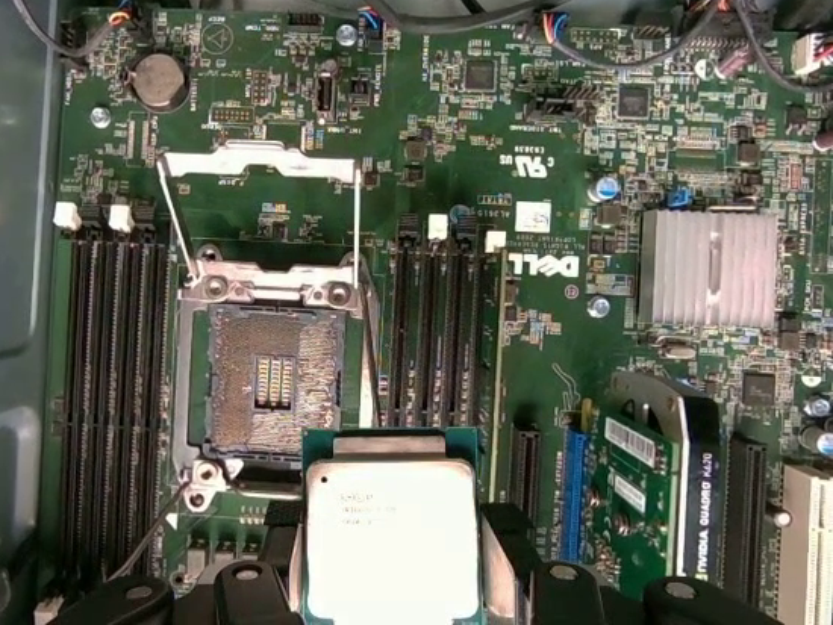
What distance is the socket at column 270, row 376 from the camera at, in millimeters? Roughly is fine. Use a full sentence.
=> The camera sees the socket at column 270, row 376 at a depth of 228 mm.
What distance is the chip at column 391, row 542 from the camera at, in millimeters? Roughly is fine. Use a full sentence.
=> The camera sees the chip at column 391, row 542 at a depth of 132 mm.
What distance is the heat sink at column 709, row 270 from the camera at, in millimeters? Roughly is fine. Use a full sentence.
=> The camera sees the heat sink at column 709, row 270 at a depth of 212 mm.
Would the heat sink at column 709, row 270 make it through a 100 mm-wide passage?
=> Yes
What's the distance between the chip at column 391, row 542 and the socket at column 270, row 376, in millimeters? Roughly is fine. Use a full sentence.
=> Going straight from the chip at column 391, row 542 to the socket at column 270, row 376 covers 106 mm.
